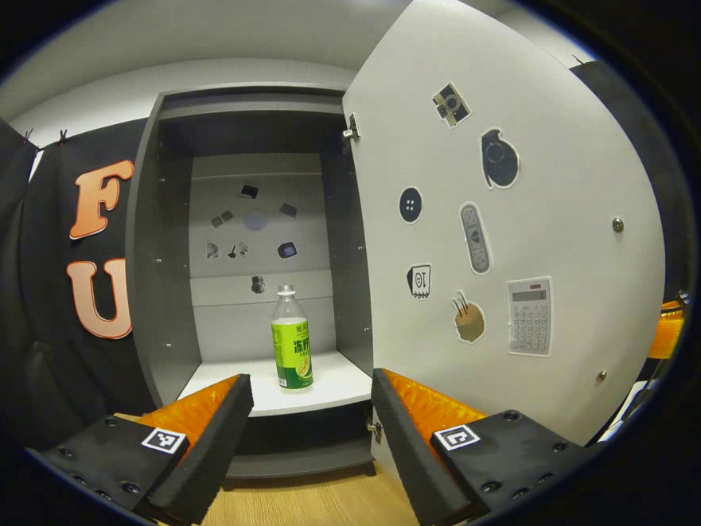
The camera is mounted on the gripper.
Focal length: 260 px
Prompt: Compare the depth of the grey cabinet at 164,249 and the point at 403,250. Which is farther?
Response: the grey cabinet at 164,249

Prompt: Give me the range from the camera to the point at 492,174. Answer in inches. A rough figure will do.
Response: 6 in

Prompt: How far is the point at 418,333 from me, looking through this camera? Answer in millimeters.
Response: 257 mm

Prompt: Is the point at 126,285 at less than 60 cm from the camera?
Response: yes

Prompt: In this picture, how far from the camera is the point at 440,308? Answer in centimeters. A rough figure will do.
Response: 23 cm

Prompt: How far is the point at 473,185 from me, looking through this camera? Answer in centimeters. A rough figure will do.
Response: 18 cm

